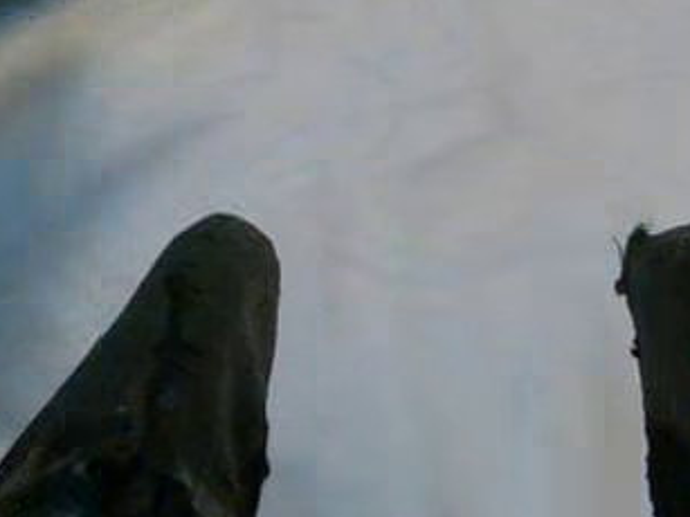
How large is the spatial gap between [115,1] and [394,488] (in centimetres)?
30.5

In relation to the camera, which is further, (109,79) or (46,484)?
(109,79)

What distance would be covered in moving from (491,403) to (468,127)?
0.133 metres

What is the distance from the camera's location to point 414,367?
31.3 cm

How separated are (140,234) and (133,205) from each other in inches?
0.66

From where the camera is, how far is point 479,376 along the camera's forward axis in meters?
0.307

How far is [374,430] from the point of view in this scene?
1.004ft

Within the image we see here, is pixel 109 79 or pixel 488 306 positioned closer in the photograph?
pixel 488 306

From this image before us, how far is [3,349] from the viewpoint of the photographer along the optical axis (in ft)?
1.230

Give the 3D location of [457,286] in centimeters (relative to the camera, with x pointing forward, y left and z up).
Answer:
(32.9, -4.0, -1.0)

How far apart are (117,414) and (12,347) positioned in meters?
0.326

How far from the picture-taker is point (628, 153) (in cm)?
36.3

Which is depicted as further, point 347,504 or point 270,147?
point 270,147

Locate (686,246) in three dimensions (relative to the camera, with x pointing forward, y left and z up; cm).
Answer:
(9.1, -3.4, 0.1)

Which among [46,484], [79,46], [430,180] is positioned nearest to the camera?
[46,484]

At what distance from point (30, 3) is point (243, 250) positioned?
435 mm

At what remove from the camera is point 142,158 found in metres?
0.397

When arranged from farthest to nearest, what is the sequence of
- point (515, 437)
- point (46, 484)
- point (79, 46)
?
point (79, 46), point (515, 437), point (46, 484)

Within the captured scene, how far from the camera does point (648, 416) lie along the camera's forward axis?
9.9cm

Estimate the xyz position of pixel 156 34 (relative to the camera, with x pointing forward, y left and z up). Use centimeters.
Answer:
(45.1, 9.5, 11.2)

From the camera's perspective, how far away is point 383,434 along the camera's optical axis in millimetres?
305

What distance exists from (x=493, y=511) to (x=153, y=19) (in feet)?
0.988

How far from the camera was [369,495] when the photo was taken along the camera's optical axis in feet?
0.981
